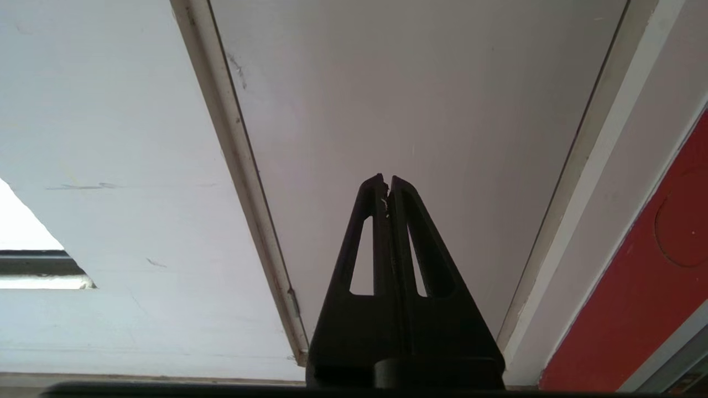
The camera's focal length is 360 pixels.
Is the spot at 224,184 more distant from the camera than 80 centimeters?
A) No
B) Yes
A
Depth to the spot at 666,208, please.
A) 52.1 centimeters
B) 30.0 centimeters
A
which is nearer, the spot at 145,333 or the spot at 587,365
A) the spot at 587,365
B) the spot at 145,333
A
